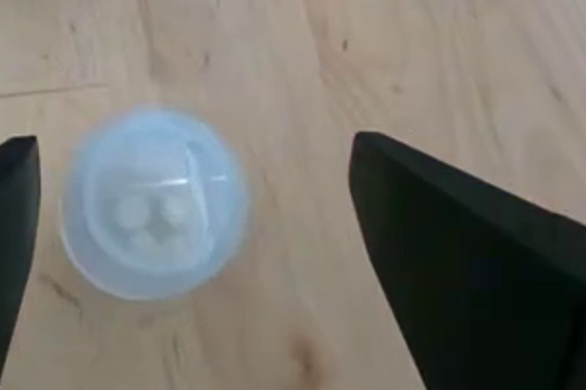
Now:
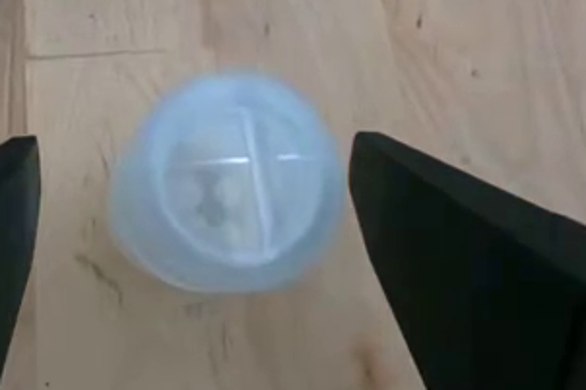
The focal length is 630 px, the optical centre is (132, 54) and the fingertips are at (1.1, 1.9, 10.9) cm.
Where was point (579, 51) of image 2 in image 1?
[490, 64]
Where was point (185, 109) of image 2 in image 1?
[131, 137]
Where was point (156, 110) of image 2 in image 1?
[106, 139]
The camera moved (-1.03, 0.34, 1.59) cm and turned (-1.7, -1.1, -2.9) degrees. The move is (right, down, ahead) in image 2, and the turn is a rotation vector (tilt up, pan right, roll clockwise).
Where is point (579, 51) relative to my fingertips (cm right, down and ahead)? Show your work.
In image 1: (490, 64)
Lens distortion: small
Corrected for the turn = (490, 64) rotated by (1.7, 1.1, 2.9) degrees = (506, 64)
Shift in x = 506 - 579 = -73 px
Pixels from centre = 506 - 132 = 374 px
Depth = (focal length * move right - pixels from centre * move ahead) / shift = (630 * (-1.03) - 374 * 1.59) / (-73) = (-648.9 - 594.66) / (-73) = -1243.56 / (-73) = 17.0 cm
Right of the camera = (x - centre x) * depth / focal length = (579 - 132) * 17.0 / 630 = 12.1 cm
Down from the camera = (y - centre y) * depth / focal length = (51 - 54) * 17.0 / 630 = -0.1 cm
Offset = (right, down, depth) - fingertips = (12.1, -0.1, 17.0) - (1.1, 1.9, 10.9) = (11.0, -2.0, 6.1) cm
Between the fingers? no
